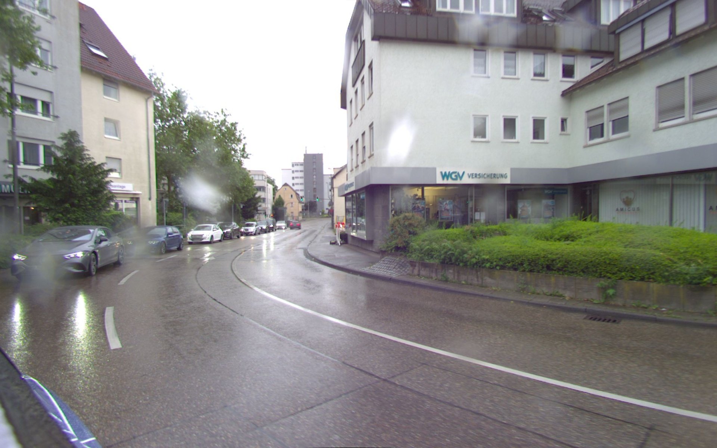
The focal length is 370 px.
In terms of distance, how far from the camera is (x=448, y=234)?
10.9m

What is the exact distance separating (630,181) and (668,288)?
9926 mm

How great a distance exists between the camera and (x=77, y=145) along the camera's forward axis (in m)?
18.6

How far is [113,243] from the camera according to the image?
520 inches

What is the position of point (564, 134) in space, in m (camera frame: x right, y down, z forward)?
(9.74, -3.94, 17.14)

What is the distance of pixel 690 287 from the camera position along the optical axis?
619 centimetres

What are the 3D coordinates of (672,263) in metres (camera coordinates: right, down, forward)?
(5.44, 0.67, 6.35)

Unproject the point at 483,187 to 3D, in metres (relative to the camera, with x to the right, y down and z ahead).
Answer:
(6.39, -1.67, 18.22)

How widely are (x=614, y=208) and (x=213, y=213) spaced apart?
164 feet

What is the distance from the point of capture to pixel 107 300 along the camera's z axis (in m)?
7.60

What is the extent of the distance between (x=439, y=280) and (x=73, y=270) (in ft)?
34.7

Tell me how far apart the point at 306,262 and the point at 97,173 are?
12.6m

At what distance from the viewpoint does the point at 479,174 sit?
15.4m

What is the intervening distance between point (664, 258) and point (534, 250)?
219 cm

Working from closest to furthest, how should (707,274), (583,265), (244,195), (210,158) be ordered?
(707,274)
(583,265)
(210,158)
(244,195)

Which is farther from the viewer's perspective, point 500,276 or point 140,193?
point 140,193

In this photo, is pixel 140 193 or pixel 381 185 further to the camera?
pixel 140 193

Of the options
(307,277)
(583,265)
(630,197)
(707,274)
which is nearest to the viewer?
(707,274)

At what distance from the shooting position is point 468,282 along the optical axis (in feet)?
30.0

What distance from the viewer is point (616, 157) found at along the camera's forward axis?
14755 millimetres

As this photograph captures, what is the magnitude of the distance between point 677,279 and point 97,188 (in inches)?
873

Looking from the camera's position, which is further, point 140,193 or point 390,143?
point 140,193

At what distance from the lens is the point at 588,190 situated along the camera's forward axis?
17885 millimetres
